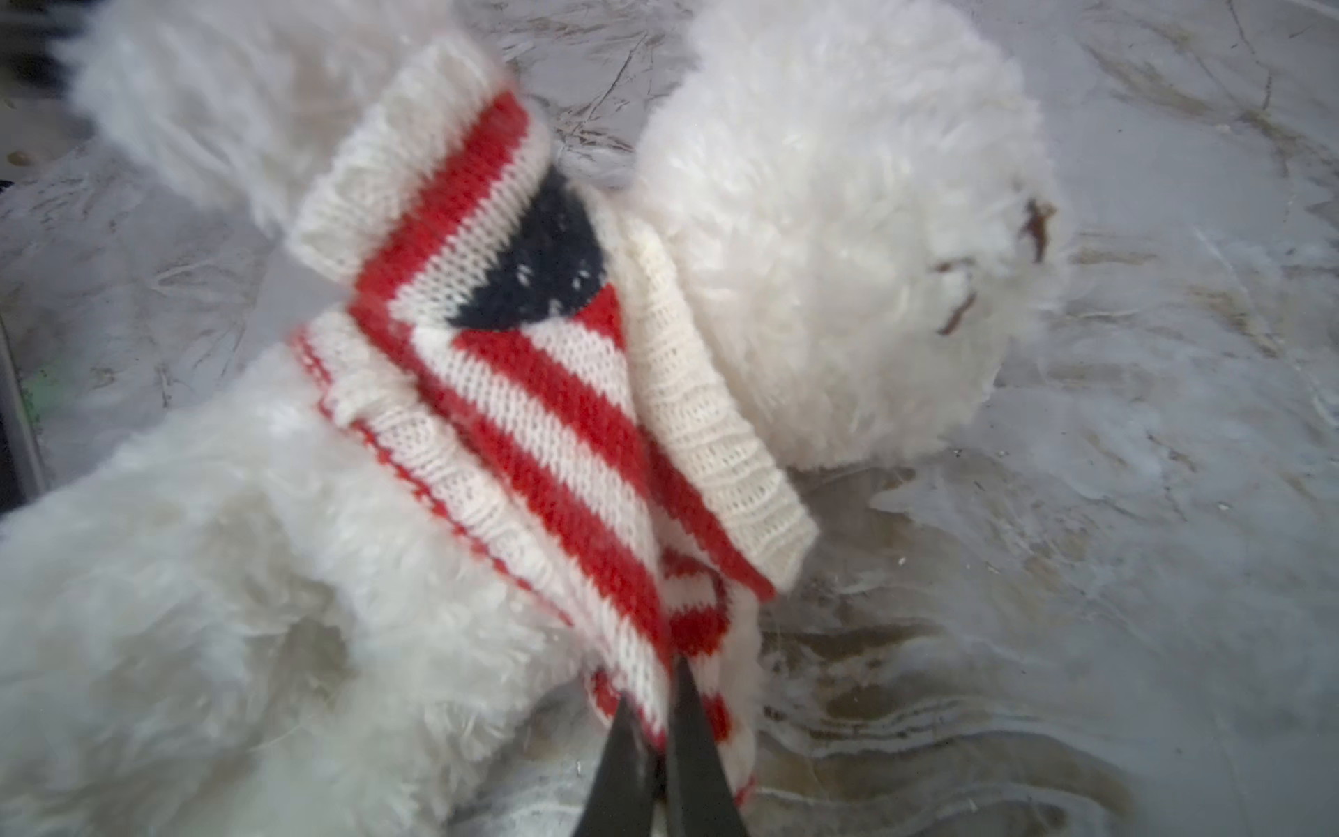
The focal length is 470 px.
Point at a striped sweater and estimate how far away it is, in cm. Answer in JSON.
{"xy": [509, 361], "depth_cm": 8.6}
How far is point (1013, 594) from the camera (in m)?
0.150
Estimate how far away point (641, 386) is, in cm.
9.4
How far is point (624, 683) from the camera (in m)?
0.077
